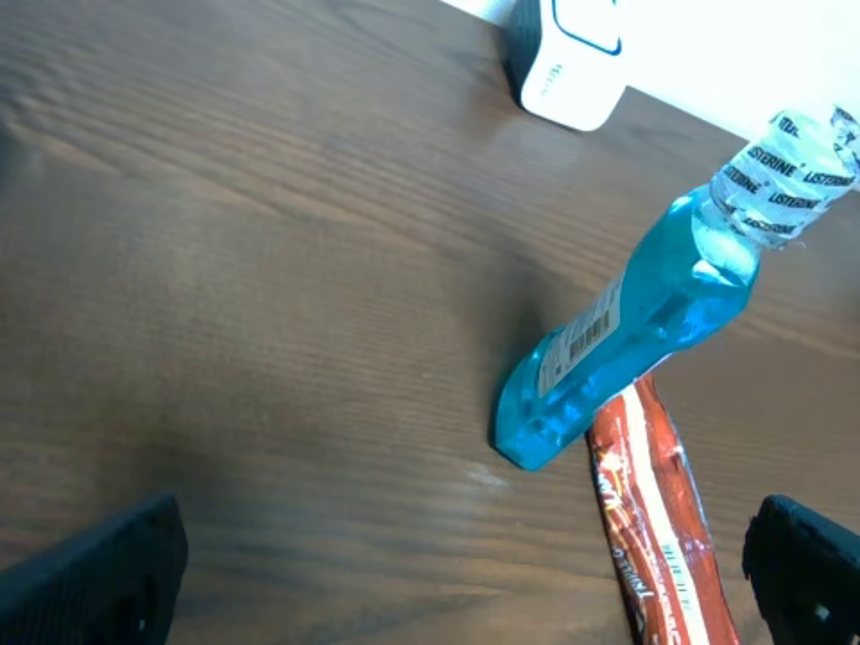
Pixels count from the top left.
Input: tool tip to the blue mouthwash bottle, distance please
Give it in inches. Just the number.
Output: 5.3
Input: tool tip to the brown snack bar, distance please
Give it in inches. Just the number.
Output: 8.2
